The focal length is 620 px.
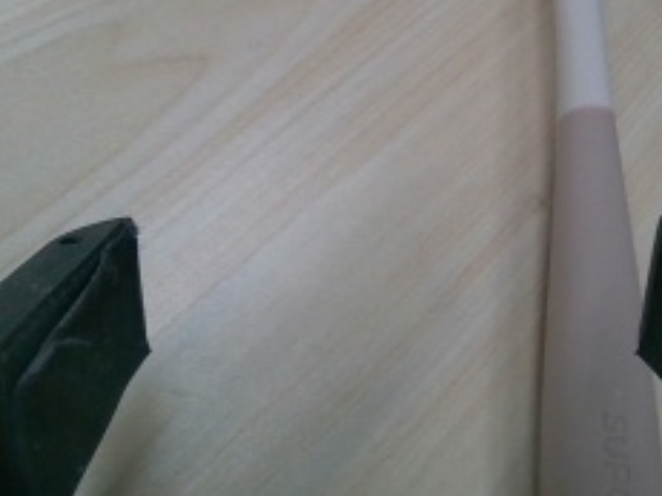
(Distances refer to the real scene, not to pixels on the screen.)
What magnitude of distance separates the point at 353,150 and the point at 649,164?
0.090 metres

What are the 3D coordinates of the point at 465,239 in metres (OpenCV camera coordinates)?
(0.033, -0.002, 0.154)

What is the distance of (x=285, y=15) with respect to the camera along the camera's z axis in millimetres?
171

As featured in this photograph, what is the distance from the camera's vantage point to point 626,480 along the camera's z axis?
0.346 ft

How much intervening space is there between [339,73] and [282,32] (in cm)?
2.0

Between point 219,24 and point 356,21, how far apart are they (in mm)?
40

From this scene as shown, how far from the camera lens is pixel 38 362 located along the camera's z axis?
67mm

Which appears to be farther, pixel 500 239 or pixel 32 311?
pixel 500 239

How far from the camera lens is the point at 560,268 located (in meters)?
0.145

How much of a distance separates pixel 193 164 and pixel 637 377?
0.341 feet

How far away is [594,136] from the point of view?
0.165 metres

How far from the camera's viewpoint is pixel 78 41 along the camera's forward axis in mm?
152

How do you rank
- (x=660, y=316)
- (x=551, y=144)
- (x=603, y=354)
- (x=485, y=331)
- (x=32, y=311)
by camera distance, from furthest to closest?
(x=551, y=144)
(x=485, y=331)
(x=603, y=354)
(x=660, y=316)
(x=32, y=311)

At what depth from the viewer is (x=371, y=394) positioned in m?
0.133

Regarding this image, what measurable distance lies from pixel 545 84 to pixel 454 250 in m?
0.068

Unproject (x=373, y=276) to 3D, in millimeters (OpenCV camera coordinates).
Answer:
(10, 6, 144)

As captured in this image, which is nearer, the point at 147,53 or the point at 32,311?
the point at 32,311

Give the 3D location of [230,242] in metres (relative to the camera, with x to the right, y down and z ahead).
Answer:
(-0.022, -0.001, 0.140)

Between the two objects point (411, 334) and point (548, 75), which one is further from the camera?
point (548, 75)

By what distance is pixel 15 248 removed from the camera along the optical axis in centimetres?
12.8

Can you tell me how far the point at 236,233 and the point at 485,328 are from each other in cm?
6.1

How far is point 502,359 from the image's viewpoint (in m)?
0.143

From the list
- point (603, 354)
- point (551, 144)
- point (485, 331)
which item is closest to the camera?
point (603, 354)
